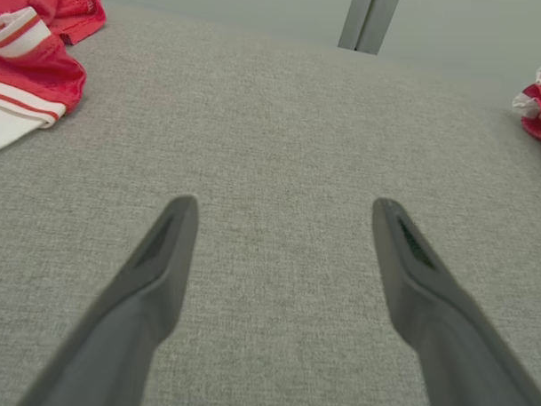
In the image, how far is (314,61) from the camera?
0.388 m

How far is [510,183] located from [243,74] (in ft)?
0.677

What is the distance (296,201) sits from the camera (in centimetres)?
23.7

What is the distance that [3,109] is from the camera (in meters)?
0.231

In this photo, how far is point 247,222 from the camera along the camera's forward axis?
21.9cm

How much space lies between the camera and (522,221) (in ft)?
0.869

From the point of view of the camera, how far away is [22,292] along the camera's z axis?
0.564 feet

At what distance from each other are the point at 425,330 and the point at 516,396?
1.9 cm

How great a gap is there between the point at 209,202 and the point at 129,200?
0.039 metres

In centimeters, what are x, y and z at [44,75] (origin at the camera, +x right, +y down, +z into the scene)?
(-13.2, -7.5, 25.1)

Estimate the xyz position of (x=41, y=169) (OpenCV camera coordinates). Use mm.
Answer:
(-115, -17, 217)

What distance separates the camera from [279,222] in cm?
22.3

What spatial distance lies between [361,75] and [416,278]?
1.095 feet

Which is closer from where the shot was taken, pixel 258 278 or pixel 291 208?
pixel 258 278

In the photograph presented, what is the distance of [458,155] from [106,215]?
0.236 metres

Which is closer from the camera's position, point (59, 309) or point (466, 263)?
point (59, 309)

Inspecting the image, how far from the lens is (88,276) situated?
0.596 feet

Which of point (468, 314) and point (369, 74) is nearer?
point (468, 314)

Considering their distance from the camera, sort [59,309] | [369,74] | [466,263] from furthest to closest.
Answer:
[369,74]
[466,263]
[59,309]

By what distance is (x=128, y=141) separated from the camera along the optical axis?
0.245 metres

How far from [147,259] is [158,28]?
342 millimetres

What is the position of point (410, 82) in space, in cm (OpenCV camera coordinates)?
(13.1, -11.3, 39.9)

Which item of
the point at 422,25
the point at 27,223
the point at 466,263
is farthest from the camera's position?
the point at 422,25
